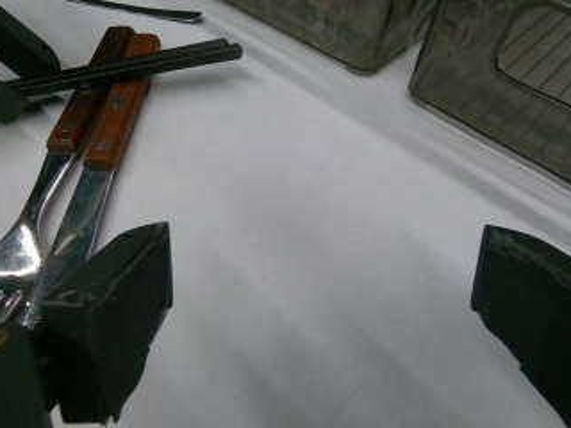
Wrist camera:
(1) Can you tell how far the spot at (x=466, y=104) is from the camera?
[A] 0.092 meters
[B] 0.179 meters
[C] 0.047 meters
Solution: B
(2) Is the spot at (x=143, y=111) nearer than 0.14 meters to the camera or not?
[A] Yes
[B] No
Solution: B
